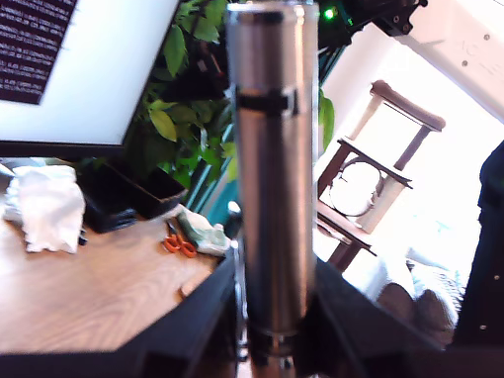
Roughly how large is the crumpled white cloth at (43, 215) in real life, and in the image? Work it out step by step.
Actual size ≈ 10.9 cm
Opposite edges: (43, 252), (45, 166)
Apparent size = sqrt((45 - 43)^2 + (252 - 166)^2) = 86 px
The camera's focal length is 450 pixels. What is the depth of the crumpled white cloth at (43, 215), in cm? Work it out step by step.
Distance from the camera = focal length * actual size / apparent size = 450 * 10.9 / 86 = 57.0 cm
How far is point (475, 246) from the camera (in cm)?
51.9
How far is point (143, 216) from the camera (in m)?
0.748
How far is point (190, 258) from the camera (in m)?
0.713
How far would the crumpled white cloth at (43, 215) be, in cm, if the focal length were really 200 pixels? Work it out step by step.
Distance from the camera = focal length * actual size / apparent size = 200 * 10.9 / 86 = 25.3 cm
